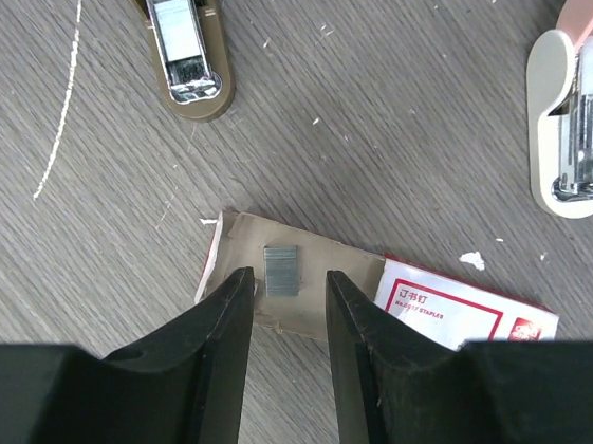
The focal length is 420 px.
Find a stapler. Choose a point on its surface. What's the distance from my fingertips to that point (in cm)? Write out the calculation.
Where the fingertips would meet: at (288, 278), depth ~ 14.9 cm
Stapler: at (177, 1), depth ~ 13.9 cm
Ahead = object depth - fingertip depth = 13.9 - 14.9 = -1.0 cm
Right of the fingertips ~ -3.8 cm
Down from the fingertips ~ -9.5 cm
Distance = sqrt(ahead**2 + right**2 + down**2) = sqrt((-1.0)**2 + (-3.8)**2 + (-9.5)**2) = 10.3 cm
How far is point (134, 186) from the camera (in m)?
0.166
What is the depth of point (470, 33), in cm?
15.4
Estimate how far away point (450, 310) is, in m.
0.156
